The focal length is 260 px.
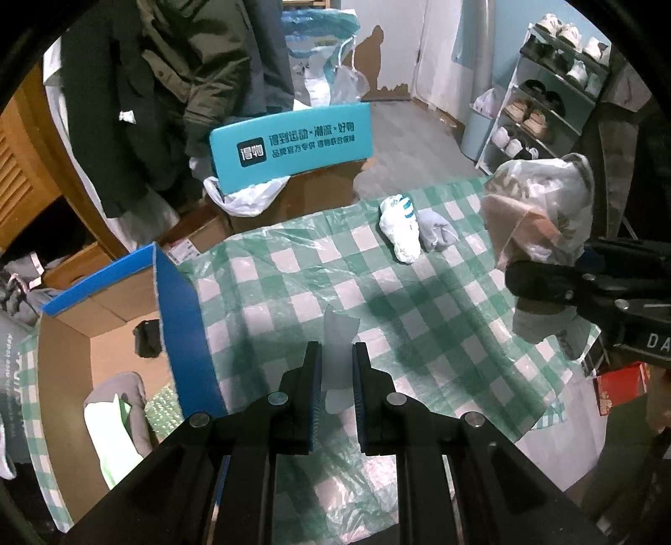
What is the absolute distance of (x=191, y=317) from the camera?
247 mm

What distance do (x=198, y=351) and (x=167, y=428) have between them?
105 millimetres

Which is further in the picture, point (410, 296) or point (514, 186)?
point (410, 296)

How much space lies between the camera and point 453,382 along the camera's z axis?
0.881 ft

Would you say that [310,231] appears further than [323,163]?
No

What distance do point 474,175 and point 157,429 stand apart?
143.3cm

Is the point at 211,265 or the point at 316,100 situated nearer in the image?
the point at 211,265

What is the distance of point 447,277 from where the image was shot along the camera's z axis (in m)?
0.35

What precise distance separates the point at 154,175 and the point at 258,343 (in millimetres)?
438

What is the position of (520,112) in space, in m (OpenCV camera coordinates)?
(0.801, -0.731, 0.700)

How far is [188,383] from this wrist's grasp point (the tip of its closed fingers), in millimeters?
134

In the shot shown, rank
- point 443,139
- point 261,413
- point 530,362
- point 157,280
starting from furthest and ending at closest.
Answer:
point 443,139
point 530,362
point 157,280
point 261,413

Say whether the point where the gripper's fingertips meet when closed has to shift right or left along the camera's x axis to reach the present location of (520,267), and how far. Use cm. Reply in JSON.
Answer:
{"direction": "right", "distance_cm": 9.2}

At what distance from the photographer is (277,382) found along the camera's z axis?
24.8cm

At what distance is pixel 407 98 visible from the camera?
147.0 centimetres

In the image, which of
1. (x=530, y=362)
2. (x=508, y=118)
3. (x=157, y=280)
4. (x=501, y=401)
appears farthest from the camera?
(x=508, y=118)

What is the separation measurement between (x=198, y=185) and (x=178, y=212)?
0.377 feet

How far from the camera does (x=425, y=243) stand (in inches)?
13.73

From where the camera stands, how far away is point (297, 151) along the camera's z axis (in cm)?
46.4

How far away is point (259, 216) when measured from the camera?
22.29 inches

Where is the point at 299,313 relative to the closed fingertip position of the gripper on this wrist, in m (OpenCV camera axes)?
(-0.040, 0.002, 0.166)

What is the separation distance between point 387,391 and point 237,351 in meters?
0.22

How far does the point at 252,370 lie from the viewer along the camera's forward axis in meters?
0.25

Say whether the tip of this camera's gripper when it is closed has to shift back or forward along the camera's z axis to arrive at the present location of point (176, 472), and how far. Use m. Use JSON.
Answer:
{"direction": "back", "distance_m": 0.085}

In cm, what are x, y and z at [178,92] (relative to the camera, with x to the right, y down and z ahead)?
(-31.5, -38.4, 34.1)

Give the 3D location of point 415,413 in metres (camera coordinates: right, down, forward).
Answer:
(0.025, 0.040, 0.069)

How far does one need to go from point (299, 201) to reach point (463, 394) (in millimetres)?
521
